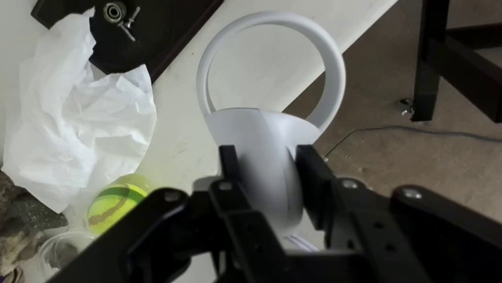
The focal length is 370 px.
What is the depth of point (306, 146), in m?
0.163
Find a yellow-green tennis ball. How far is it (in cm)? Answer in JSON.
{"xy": [120, 197], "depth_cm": 33.7}
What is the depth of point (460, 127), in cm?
144.3
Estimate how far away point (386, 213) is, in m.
0.105
